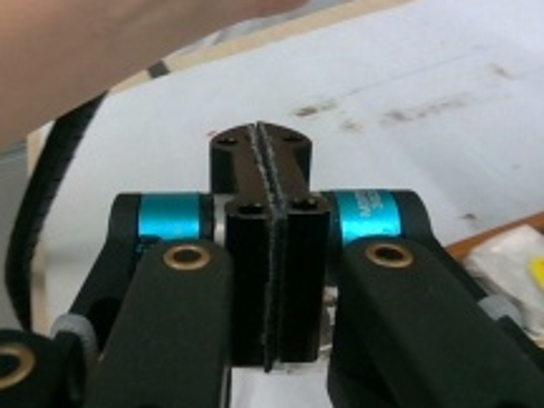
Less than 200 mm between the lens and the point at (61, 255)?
nope
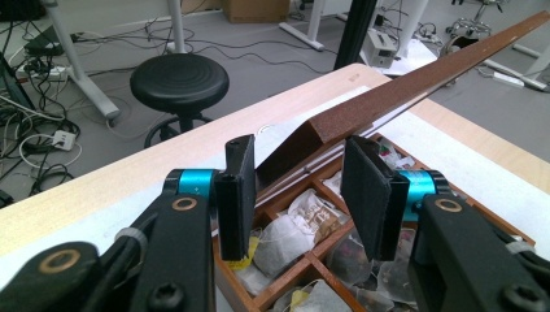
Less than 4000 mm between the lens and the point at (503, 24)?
yep
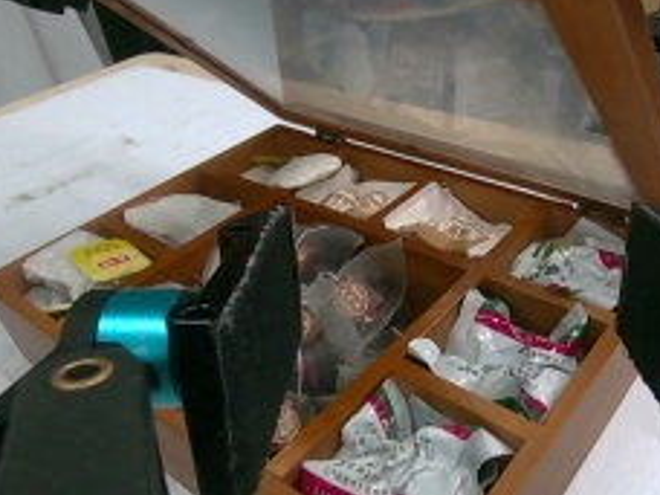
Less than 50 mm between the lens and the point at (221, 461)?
nope
